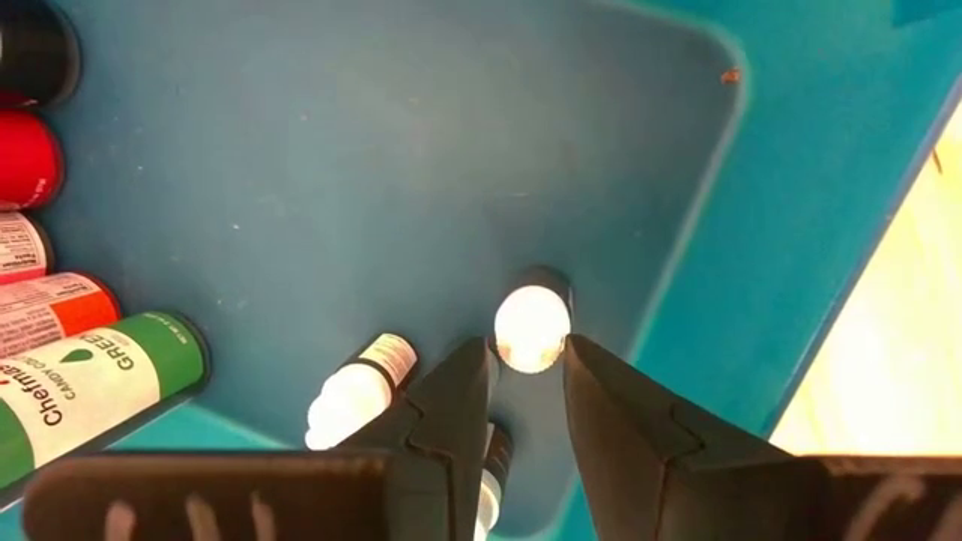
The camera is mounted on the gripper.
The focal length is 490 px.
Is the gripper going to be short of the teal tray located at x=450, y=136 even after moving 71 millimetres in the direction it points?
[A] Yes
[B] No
B
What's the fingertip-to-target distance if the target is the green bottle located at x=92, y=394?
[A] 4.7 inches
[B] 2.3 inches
A
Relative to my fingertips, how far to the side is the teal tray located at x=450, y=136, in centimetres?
2.0 centimetres left
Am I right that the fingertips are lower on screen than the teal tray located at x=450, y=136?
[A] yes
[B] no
A
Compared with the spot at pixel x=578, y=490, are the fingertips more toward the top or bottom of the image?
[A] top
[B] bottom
A
